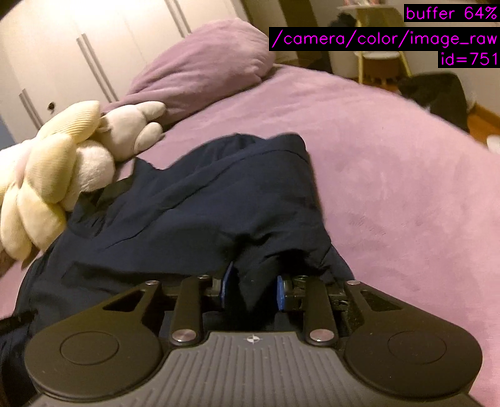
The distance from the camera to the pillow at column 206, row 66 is 521 mm.
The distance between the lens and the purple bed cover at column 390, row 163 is 204 mm.
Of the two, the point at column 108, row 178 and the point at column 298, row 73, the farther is the point at column 298, row 73.
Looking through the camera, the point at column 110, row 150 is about 484 mm away.
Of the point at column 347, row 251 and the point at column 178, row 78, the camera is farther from the point at column 178, row 78.
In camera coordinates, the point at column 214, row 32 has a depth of 511 mm.
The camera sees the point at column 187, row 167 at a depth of 286 mm.
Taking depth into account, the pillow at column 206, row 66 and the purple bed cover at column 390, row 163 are 532 mm apart.
